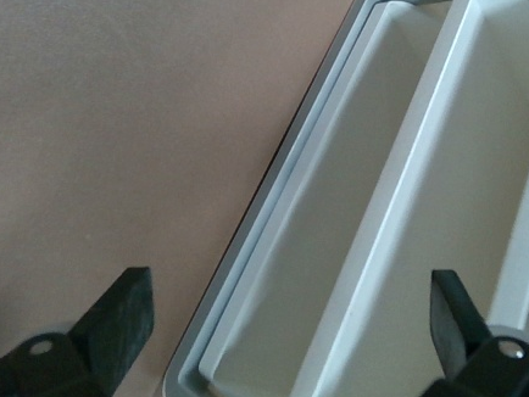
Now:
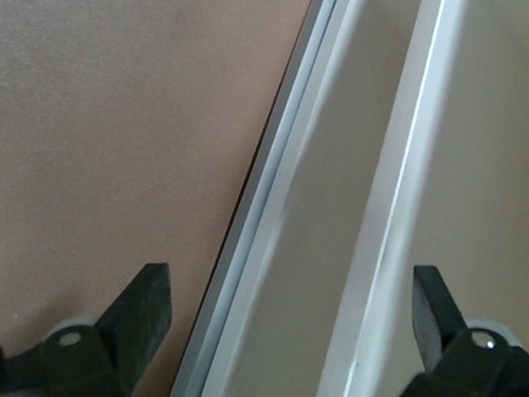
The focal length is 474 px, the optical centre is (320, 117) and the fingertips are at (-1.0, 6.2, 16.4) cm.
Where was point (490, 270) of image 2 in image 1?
[464, 262]
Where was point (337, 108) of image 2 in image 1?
[355, 113]
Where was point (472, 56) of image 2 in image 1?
[473, 85]
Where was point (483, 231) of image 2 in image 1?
[462, 230]
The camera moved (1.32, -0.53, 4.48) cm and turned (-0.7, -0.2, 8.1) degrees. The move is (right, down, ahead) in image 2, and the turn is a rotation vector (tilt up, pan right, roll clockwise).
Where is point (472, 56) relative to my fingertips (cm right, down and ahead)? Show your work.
Match in image 1: (473, 85)
Lens distortion: small
Corrected for the turn = (473, 85) rotated by (0.7, 0.2, -8.1) degrees = (469, 58)
Shift in x = 469 - 472 = -3 px, too small to triangulate
Depth by eye: about 21.2 cm
Right of the camera = (x - centre x) * depth / focal length = (472 - 320) * 21.2 / 474 = 6.8 cm
Down from the camera = (y - centre y) * depth / focal length = (56 - 117) * 21.2 / 474 = -2.7 cm
Offset = (right, down, depth) - fingertips = (6.8, -2.7, 21.2) - (-1.0, 6.2, 16.4) = (7.8, -8.9, 4.8) cm
If I closed now, would that point be between the fingertips? no
